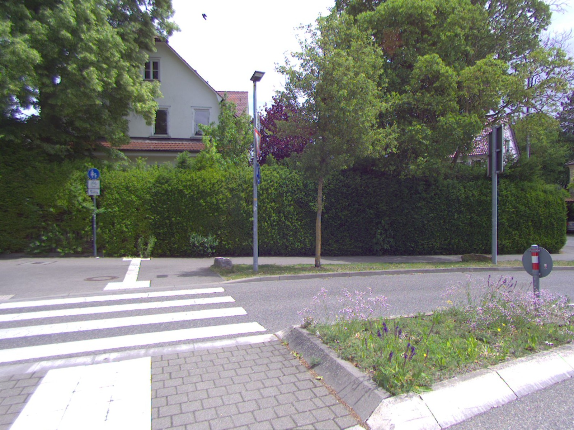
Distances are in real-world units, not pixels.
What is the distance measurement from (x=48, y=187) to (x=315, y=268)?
34.0ft

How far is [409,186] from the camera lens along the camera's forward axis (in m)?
14.9

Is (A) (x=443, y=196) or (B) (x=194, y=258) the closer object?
(B) (x=194, y=258)

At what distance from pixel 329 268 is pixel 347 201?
5185 millimetres

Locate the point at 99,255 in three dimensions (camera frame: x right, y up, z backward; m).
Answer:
(-6.73, -1.41, -13.10)

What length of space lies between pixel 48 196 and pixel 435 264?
44.7 feet

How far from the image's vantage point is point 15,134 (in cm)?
1348

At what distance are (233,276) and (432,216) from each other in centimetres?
1003

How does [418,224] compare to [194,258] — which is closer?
[194,258]

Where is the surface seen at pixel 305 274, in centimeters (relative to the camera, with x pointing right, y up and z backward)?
(49, -149, -920)

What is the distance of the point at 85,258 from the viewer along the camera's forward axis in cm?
1230

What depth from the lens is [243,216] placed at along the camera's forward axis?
46.0ft

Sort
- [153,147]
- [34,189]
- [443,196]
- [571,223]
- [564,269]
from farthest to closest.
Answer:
[571,223], [153,147], [443,196], [34,189], [564,269]

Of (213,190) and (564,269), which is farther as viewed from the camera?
(213,190)

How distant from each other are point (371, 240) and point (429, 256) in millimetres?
2361

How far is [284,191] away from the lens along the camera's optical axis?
46.4ft

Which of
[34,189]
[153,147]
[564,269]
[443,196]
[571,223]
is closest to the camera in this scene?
[564,269]

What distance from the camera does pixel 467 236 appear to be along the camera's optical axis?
599 inches

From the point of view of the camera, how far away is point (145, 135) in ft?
64.3

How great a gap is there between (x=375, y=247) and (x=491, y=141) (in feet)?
18.7

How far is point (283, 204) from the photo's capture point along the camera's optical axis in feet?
46.4

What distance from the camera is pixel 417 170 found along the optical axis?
44.4ft

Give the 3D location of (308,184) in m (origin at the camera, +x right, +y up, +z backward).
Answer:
(0.88, 1.20, -14.28)
